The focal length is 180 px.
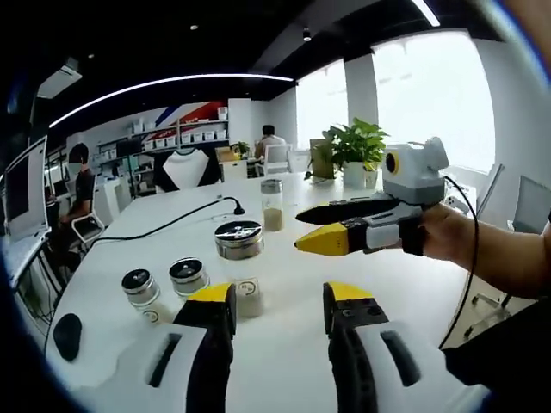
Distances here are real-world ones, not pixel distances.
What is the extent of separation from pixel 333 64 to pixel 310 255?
3758 mm

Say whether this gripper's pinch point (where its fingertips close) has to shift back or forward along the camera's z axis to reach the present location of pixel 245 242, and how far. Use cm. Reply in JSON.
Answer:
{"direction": "forward", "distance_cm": 5.6}

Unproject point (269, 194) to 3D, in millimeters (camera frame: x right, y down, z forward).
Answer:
(-29, -26, 434)

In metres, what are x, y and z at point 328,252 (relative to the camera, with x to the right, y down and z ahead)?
(0.044, 0.045, 0.162)

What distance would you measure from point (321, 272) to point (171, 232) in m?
0.421

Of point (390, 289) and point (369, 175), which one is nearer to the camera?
point (390, 289)

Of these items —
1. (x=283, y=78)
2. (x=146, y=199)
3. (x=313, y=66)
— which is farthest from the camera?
(x=283, y=78)

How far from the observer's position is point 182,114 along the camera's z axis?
4.255 m

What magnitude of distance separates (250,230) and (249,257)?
3.1 cm

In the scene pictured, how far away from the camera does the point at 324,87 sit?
3091 millimetres

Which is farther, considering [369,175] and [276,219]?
[369,175]

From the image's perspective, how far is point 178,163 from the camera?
41.86 inches

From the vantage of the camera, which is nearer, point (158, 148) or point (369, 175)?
point (369, 175)

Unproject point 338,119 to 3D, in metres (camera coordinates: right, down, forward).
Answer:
(1.078, -1.607, 3.006)

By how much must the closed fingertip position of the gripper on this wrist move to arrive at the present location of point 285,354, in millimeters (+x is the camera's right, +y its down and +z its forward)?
(7, 121, 31)

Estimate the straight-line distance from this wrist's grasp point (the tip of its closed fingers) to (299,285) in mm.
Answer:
173

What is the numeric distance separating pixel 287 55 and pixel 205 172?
313.9 centimetres

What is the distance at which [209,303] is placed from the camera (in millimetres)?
78

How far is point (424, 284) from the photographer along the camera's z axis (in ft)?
0.721

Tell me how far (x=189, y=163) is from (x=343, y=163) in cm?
98.1

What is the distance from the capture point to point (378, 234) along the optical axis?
0.479 ft

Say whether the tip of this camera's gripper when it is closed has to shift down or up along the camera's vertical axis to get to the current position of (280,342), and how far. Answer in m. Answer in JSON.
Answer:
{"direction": "down", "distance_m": 0.115}

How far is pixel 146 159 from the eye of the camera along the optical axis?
13.010 ft

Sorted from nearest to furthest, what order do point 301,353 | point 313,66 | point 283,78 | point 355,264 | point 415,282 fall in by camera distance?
point 301,353, point 415,282, point 355,264, point 313,66, point 283,78

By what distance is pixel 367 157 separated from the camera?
0.825 m

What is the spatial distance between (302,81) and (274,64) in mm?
922

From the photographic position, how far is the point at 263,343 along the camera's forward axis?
0.170 m
